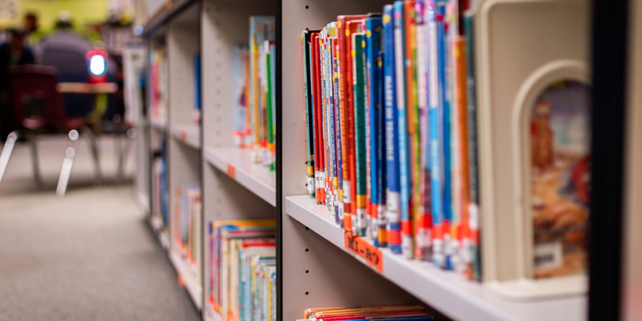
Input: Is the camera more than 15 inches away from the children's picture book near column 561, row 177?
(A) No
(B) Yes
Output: B
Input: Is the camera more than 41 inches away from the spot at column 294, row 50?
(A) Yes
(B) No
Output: A
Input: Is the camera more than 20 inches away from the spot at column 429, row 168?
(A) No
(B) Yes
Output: B
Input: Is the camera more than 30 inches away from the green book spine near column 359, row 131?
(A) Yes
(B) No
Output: A
